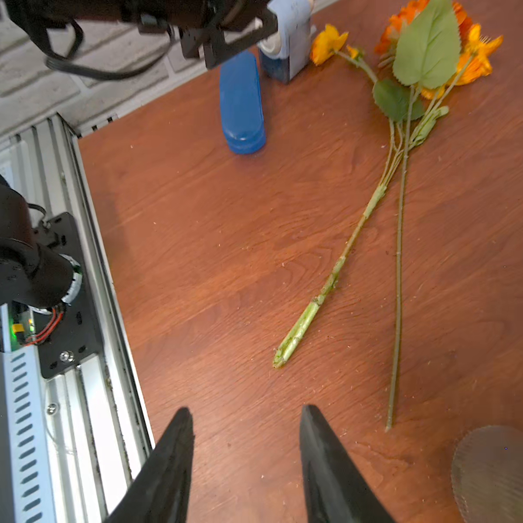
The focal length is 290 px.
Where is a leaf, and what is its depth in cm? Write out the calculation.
Location: (430, 39)
Endpoints: (399, 37), (460, 48)
Apparent size = sqrt((460 - 399)**2 + (48 - 37)**2) = 62 px
Actual size ~ 7.0 cm
Distance = focal length * actual size / apparent size = 290 * 7.0 / 62 = 32.7 cm
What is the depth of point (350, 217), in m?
0.339
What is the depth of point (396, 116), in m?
0.359
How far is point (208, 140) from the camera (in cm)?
42.5
